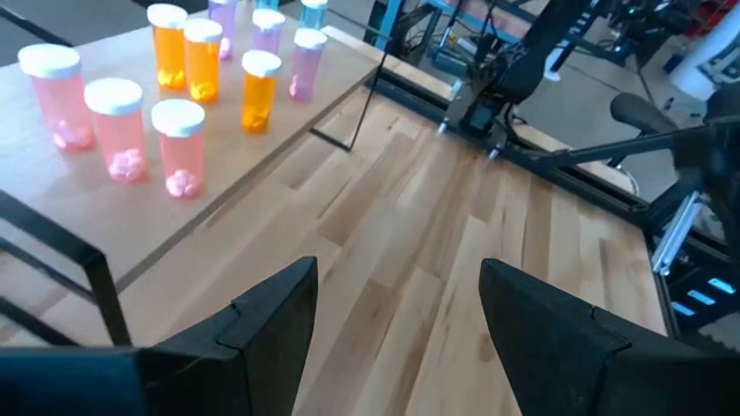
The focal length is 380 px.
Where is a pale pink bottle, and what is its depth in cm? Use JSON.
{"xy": [50, 61], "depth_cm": 20.5}
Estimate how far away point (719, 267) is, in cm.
66.0
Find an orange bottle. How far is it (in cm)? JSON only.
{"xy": [174, 79], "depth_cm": 31.0}
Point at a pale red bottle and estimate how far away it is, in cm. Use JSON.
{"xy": [178, 114], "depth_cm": 20.8}
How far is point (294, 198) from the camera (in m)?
0.475
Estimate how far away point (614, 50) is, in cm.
155.5
